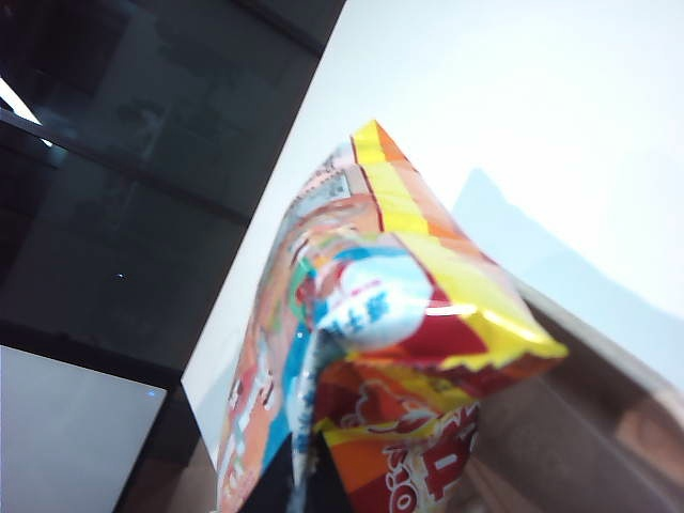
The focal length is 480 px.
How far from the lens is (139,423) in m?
1.005

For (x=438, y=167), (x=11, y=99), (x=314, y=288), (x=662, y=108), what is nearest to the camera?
(x=314, y=288)

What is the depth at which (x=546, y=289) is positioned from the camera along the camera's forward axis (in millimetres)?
216

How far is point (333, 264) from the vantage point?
87mm

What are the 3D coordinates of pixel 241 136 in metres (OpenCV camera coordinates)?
(-0.604, -0.669, 2.744)

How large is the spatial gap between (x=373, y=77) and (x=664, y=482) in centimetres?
42.9

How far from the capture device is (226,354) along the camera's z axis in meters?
0.553

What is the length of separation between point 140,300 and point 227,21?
156.5 centimetres

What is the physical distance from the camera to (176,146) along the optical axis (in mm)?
2608

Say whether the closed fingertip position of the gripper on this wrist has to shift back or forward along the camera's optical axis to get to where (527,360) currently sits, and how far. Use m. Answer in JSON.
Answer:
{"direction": "back", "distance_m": 0.021}

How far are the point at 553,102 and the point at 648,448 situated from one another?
176mm

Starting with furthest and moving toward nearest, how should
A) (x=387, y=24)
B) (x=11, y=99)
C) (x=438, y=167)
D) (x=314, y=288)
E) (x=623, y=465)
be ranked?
(x=11, y=99) > (x=387, y=24) > (x=438, y=167) > (x=623, y=465) > (x=314, y=288)

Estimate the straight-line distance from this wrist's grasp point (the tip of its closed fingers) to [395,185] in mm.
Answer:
70

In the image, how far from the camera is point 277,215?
1.926 ft

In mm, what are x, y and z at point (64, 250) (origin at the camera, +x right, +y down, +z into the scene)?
(-1399, -21, 2411)

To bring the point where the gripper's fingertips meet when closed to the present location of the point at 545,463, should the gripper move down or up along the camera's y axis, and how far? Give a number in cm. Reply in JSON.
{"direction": "down", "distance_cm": 4.0}

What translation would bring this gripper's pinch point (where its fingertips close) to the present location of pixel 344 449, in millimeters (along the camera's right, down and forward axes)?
(8, 3, 4)

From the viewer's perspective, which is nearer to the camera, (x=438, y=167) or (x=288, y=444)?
(x=288, y=444)

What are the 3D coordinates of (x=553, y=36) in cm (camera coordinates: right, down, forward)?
(11.7, -12.4, 27.8)

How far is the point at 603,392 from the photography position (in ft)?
0.573

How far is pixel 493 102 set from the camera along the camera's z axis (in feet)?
0.996

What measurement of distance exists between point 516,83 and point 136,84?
2591 millimetres

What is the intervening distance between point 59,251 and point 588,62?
2.647m

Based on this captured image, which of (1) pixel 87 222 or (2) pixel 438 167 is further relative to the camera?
(1) pixel 87 222

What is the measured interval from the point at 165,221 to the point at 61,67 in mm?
861

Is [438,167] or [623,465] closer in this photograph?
[623,465]

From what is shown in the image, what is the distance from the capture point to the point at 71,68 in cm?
234.1
